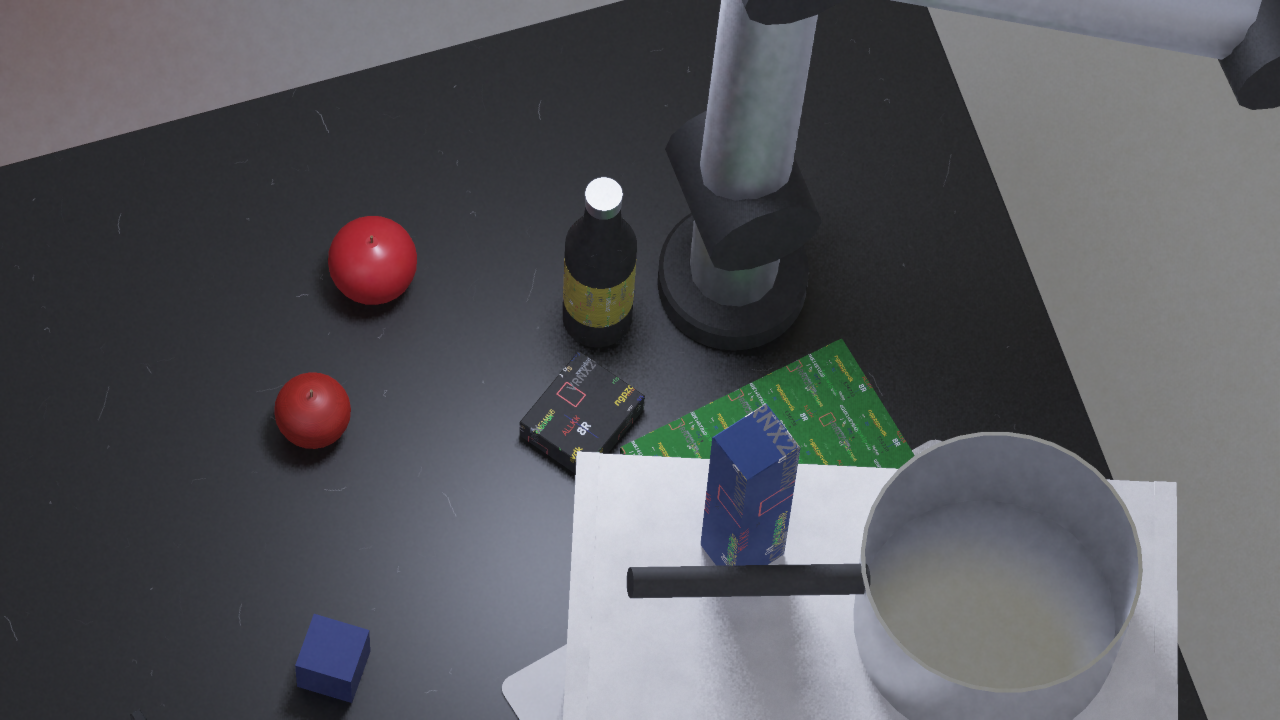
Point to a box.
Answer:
(581, 412)

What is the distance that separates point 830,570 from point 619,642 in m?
0.188

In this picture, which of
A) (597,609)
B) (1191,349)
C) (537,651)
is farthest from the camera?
(1191,349)

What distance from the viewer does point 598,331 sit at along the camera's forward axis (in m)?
4.099

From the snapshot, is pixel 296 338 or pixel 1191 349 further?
pixel 1191 349

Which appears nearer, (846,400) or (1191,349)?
(846,400)

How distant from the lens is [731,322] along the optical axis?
4103 mm

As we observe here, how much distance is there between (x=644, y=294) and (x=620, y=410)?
12.8 cm

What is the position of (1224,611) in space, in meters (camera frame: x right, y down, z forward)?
(0.588, 0.253, 4.861)

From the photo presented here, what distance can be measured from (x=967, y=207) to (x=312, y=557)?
2.139ft

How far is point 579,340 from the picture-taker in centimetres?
412.5

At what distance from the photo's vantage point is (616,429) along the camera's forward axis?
4064 millimetres

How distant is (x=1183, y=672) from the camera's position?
4019mm

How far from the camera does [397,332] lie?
4.128 meters

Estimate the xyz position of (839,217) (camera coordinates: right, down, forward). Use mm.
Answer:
(173, -124, 4187)

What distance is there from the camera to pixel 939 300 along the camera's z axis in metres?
4.157

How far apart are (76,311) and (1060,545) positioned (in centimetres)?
99.9

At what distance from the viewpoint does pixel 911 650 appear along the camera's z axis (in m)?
3.502
